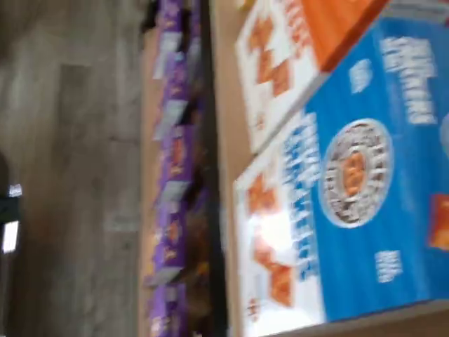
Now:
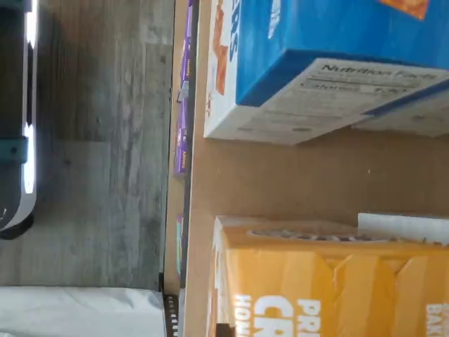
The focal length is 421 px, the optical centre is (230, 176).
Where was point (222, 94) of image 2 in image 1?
[289, 307]
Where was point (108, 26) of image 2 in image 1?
[72, 220]
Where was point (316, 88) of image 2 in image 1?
[412, 310]
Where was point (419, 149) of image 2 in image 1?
[426, 324]
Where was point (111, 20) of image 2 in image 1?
[76, 213]
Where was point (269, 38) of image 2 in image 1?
[383, 281]
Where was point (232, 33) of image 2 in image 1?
[299, 257]
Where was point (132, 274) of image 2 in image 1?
out of view
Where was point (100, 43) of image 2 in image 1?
[64, 236]
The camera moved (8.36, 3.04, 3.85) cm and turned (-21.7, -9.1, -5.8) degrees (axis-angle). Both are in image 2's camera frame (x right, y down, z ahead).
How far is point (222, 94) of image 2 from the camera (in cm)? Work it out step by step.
Match in image 1: (289, 307)
Lens distortion: small
Corrected for the turn = (289, 307) rotated by (21.7, 9.1, 5.8) degrees = (350, 154)
Disparity in x = 350 - 222 = 128 px
Pixels from centre = 350 - 230 = 120 px
Depth = (focal length · move right - pixels from centre · move ahead) / disparity = (421 · 8.36 - 120 · 3.85) / 128 = (3519.56 - 462) / 128 = 3057.56 / 128 = 23.9 cm
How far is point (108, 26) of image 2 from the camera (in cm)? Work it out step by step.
Match in image 1: (72, 220)
Lens distortion: small
Corrected for the turn = (72, 220) rotated by (21.7, 9.1, 5.8) degrees = (145, 46)
Disparity in x = 145 - 108 = 37 px
Pixels from centre = 145 - 230 = -85 px
Depth = (focal length · move right - pixels from centre · move ahead) / disparity = (421 · 8.36 - (-85) · 3.85) / 37 = (3519.56 - (-327.25)) / 37 = 3846.81 / 37 = 104.0 cm
